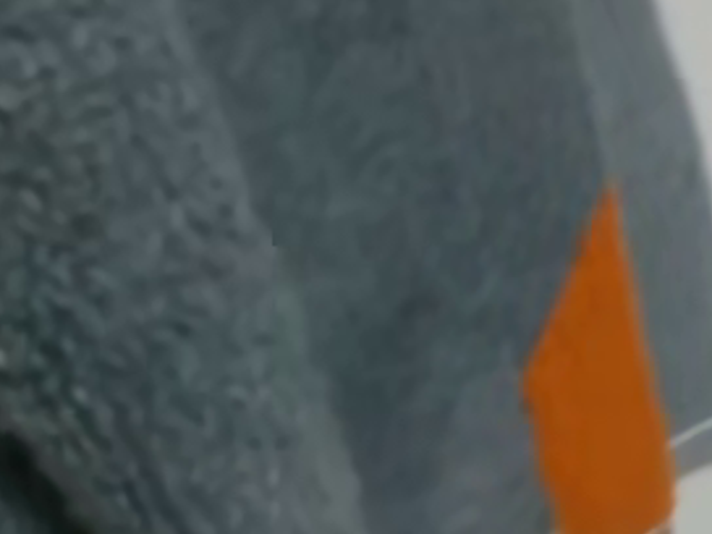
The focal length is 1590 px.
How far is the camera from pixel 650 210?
0.199m

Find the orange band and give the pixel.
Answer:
[600, 396]

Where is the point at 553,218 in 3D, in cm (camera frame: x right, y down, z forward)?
(2.3, -0.6, 19.1)

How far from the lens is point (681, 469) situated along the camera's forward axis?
0.689 feet

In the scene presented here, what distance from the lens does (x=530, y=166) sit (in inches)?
7.42

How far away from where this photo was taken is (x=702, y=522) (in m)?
0.216

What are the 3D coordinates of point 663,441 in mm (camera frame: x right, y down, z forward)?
(39, 22, 205)

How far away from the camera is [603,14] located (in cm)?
19.1

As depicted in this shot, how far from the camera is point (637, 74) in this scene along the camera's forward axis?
19.5 centimetres

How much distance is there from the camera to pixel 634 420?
0.662 feet

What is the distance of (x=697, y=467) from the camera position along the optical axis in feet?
0.694
